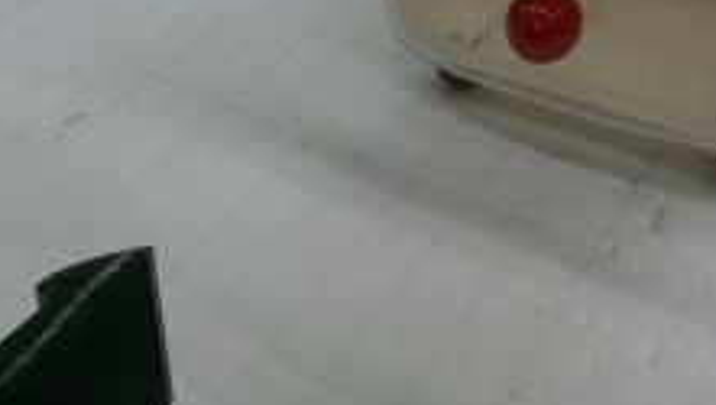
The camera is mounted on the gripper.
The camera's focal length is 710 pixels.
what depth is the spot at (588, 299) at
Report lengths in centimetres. 16.7 cm
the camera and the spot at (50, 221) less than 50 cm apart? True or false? true
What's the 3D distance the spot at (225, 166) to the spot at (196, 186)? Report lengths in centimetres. 1.1 cm
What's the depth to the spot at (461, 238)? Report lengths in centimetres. 18.8 cm
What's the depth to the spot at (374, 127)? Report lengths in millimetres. 227 mm
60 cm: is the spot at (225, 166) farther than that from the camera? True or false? false
